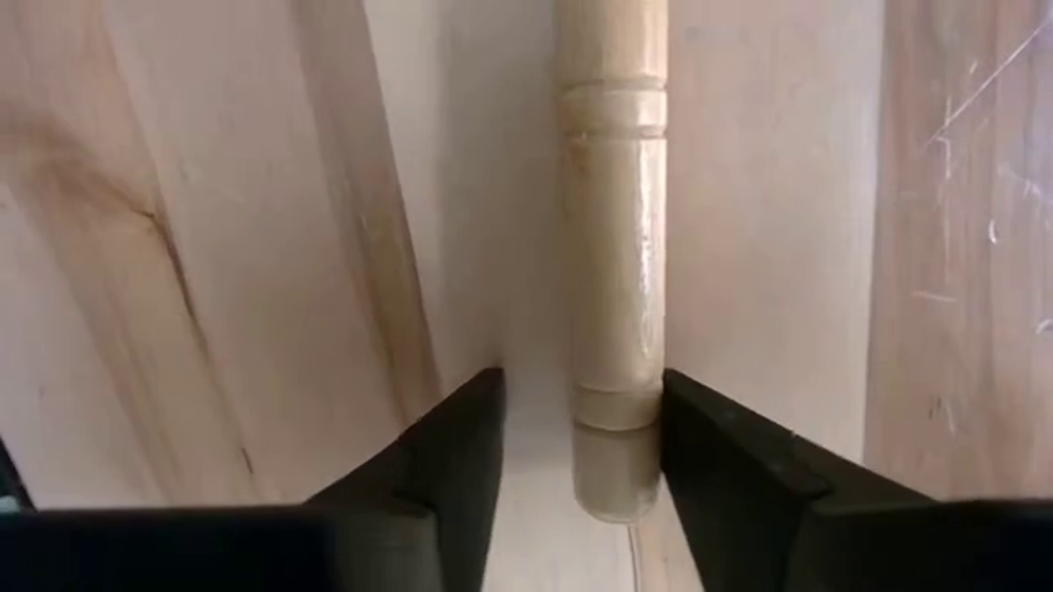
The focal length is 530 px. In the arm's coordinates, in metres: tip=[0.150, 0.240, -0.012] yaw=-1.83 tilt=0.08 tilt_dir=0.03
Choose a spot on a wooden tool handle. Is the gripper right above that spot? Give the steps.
Wooden tool handle: at (612, 247)
Spot straight below the gripper: (587, 387)
Error right in the image ≈ 0.002 m
Error up in the image ≈ 0.033 m
Image right, in the arm's axes = (cos(yaw), sin(yaw)) = (cos(-1.83), sin(-1.83)) = (-0.256, -0.967)
Image up, in the arm's axes = (-sin(yaw), cos(yaw)) = (0.967, -0.256)
Move = error right × image right + error up × image up = 0.002 × (-0.256, -0.967) + 0.033 × (0.967, -0.256) = (0.031, -0.010) m
New position = tip + move = (0.150, 0.240) + (0.031, -0.010) = (0.181, 0.230) m
Distance to move = √(0.031² + (-0.010)²) = 0.033 m
Lined up (within 0.02 m)? 0.033 ≥ 0.02, so no
